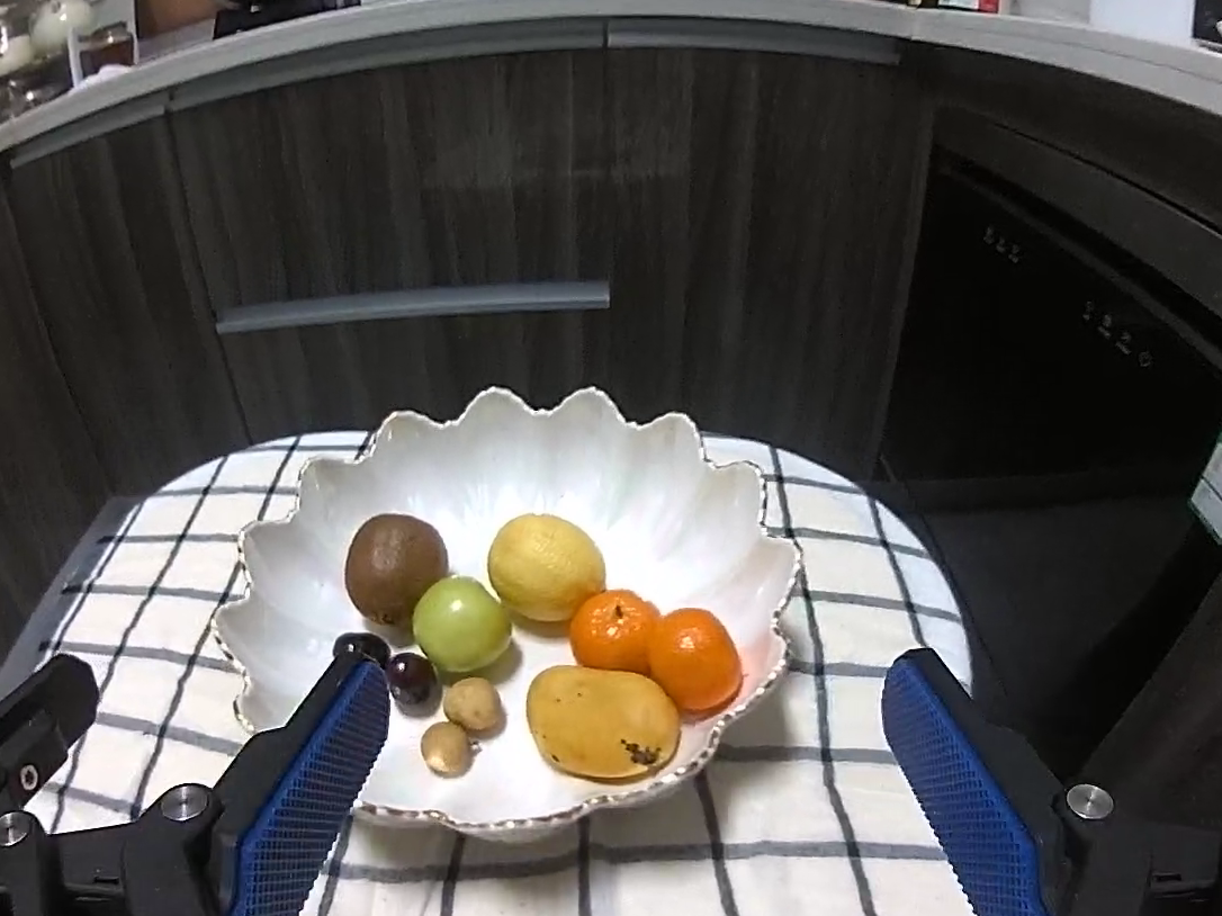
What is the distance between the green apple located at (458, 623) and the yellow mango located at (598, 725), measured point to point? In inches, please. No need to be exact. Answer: 3 in.
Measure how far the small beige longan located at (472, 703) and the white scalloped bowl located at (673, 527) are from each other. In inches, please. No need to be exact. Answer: 6 in.
